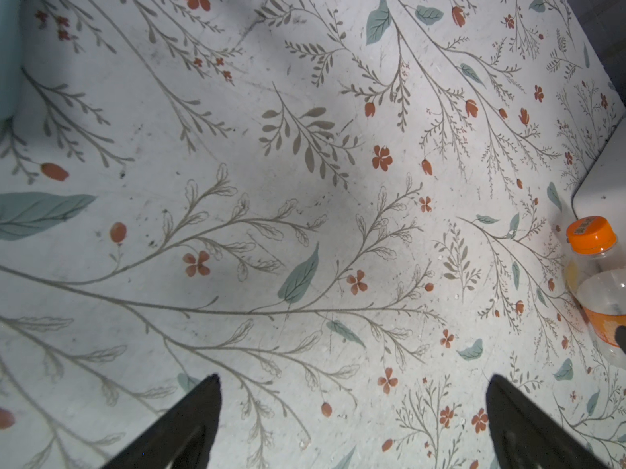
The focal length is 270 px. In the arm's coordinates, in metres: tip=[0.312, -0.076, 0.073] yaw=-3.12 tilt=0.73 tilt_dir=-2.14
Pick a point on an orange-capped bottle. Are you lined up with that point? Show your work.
Orange-capped bottle: pixel (613, 279)
Where the gripper would land if lowered straight down: (300, 351)
Gap right in the image ≈ 0.266 m
Gap up in the image ≈ 0.033 m
Image right, in the arm's axes = (cos(yaw), sin(yaw)) = (cos(-3.12), sin(-3.12)) = (-1.000, -0.022)
Image up, in the arm's axes = (-sin(yaw), cos(yaw)) = (0.022, -1.000)
Move = gap right * image right + gap up * image up = 0.266 * (-1.000, -0.022) + 0.033 * (0.022, -1.000) = (-0.265, -0.039) m
Target = tip + move = (0.312, -0.076) + (-0.265, -0.039) = (0.047, -0.115) m
Distance to move = sqrt((-0.265)^2 + (-0.039)^2) = 0.268 m
Lined up (within 0.02 m)? 0.268 >= 0.02, so no
